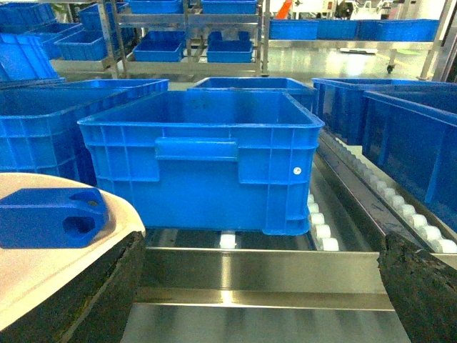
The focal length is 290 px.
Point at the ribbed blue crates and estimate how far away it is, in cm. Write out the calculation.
Pixel: (204, 161)
Edge pixels: (89, 150), (311, 164)
Size in the image = √((311 - 89)² + (164 - 150)²) = 222 px
Real size ≈ 29.7 cm
Depth = focal length × real size / size in the image = 290 × 29.7 / 222 = 38.8 cm
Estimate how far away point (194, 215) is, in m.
0.414
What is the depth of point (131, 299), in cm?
9.0
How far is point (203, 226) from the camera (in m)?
0.422
